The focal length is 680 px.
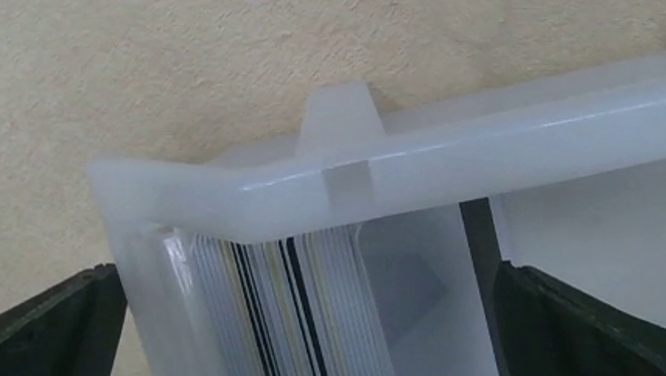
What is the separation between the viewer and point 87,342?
124 millimetres

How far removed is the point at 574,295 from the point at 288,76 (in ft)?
0.282

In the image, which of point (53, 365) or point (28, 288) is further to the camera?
point (28, 288)

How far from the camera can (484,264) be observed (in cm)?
18.0

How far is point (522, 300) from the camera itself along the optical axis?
13.3cm

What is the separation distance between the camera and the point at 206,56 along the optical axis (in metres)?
0.167

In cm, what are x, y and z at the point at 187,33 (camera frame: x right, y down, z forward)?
(-3.6, -3.9, 16.5)

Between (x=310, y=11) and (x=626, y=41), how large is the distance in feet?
0.261

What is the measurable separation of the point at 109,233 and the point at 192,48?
5.0 centimetres

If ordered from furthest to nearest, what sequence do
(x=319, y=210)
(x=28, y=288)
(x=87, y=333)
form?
(x=28, y=288) → (x=87, y=333) → (x=319, y=210)

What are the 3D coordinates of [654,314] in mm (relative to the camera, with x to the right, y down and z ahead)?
(87, 34, 186)

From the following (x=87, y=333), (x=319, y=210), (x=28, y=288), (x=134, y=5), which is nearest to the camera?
(x=319, y=210)

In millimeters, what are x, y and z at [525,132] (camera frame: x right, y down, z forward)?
(28, -8, 100)

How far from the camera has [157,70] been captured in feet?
0.550

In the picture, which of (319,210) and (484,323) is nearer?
(319,210)

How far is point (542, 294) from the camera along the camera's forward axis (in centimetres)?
12.1

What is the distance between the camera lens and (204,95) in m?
0.170

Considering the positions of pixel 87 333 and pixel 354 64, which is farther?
pixel 354 64

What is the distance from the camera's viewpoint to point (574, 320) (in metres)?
0.107

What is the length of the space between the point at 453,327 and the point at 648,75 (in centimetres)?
8.0

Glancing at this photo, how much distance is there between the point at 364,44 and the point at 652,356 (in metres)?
0.102

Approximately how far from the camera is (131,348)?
188 mm

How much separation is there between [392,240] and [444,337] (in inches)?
1.23
